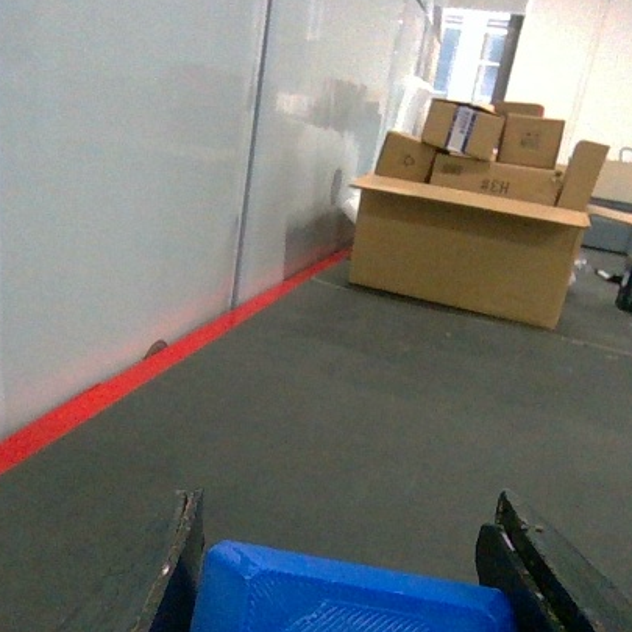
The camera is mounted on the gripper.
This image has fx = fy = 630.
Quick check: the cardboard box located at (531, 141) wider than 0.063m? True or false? True
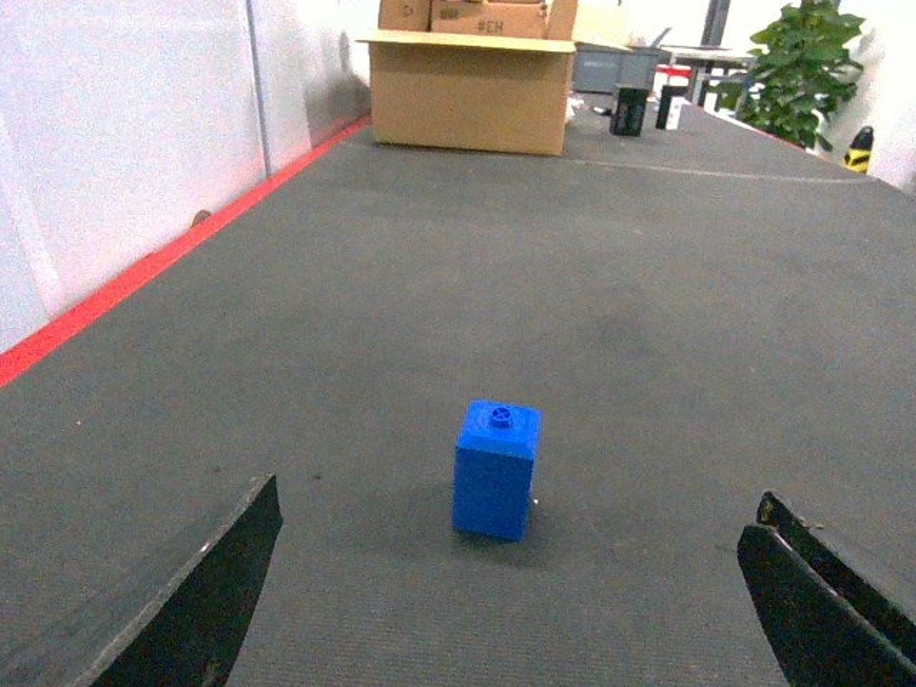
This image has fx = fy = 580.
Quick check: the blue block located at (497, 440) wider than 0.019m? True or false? True
